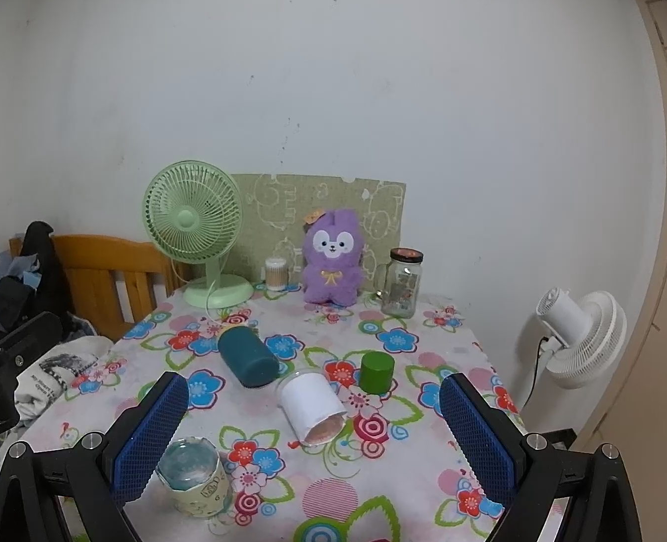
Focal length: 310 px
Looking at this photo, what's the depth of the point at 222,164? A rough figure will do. 28 inches
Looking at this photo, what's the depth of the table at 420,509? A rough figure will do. 9 inches
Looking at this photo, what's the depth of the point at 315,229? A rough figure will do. 28 inches
